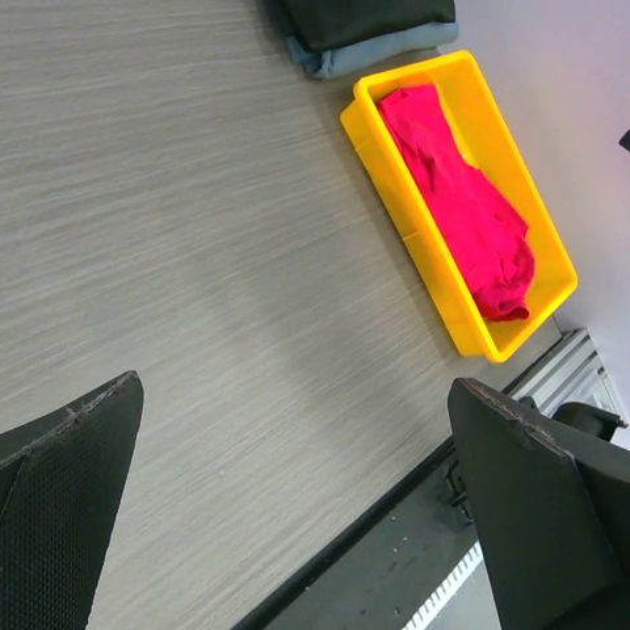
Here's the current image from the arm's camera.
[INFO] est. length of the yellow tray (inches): 14.7
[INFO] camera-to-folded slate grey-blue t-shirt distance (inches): 23.3
